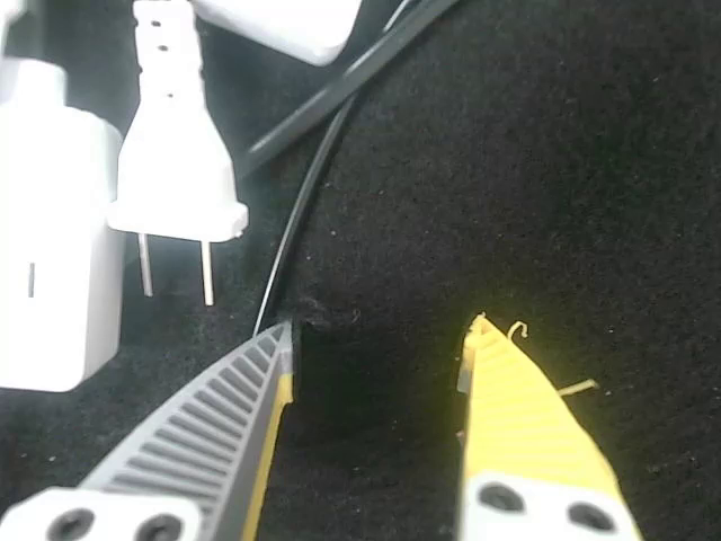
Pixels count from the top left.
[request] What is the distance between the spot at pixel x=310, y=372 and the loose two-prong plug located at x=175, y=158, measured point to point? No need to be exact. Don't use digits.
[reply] Two inches.
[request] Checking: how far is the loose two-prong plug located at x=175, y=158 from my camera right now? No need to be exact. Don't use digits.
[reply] Three inches.
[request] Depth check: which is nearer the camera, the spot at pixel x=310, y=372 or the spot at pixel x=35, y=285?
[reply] The spot at pixel x=35, y=285.
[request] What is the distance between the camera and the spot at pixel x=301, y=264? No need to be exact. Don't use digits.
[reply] Four inches.
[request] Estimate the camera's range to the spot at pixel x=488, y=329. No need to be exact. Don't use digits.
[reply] Five inches.
